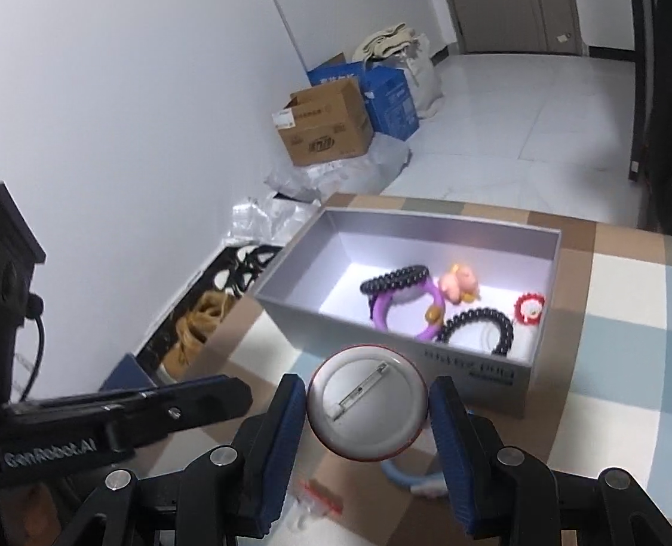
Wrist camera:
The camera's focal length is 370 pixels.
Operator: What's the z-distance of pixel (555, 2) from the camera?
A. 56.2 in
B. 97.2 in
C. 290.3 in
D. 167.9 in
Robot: A
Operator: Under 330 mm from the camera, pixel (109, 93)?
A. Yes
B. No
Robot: B
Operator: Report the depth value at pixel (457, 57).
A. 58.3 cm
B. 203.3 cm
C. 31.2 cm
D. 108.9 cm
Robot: B
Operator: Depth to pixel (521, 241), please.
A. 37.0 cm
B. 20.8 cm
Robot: B
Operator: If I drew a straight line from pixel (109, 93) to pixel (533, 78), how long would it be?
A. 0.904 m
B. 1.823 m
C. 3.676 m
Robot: B
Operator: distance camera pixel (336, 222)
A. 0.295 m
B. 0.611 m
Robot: A
